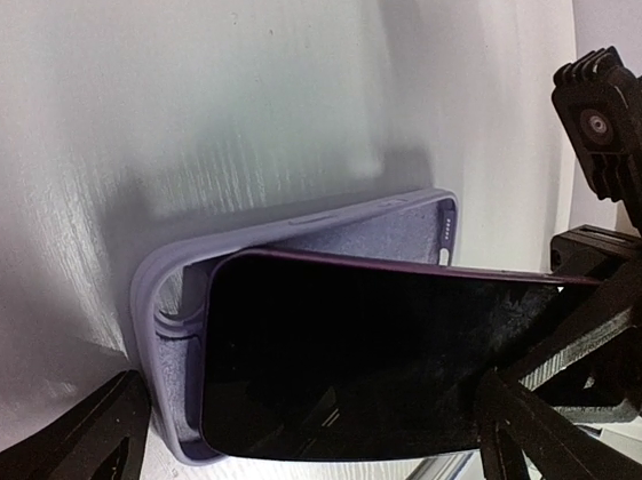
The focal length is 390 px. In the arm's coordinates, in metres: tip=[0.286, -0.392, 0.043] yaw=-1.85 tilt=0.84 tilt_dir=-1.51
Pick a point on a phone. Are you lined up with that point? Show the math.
Phone: at (357, 356)
Going straight down, the gripper lands at: (289, 387)
Error right in the image ~ 0.016 m
Error up in the image ~ 0.008 m
Image right, in the arm's axes = (cos(yaw), sin(yaw)) = (cos(-1.85), sin(-1.85)) = (-0.276, -0.961)
Image up, in the arm's axes = (-sin(yaw), cos(yaw)) = (0.961, -0.276)
Move = error right * image right + error up * image up = 0.016 * (-0.276, -0.961) + 0.008 * (0.961, -0.276) = (0.003, -0.018) m
Target = tip + move = (0.286, -0.392) + (0.003, -0.018) = (0.289, -0.410) m
Distance to move = sqrt(0.003**2 + (-0.018)**2) = 0.018 m
Lined up (within 0.02 m)? 0.018 < 0.02, so yes
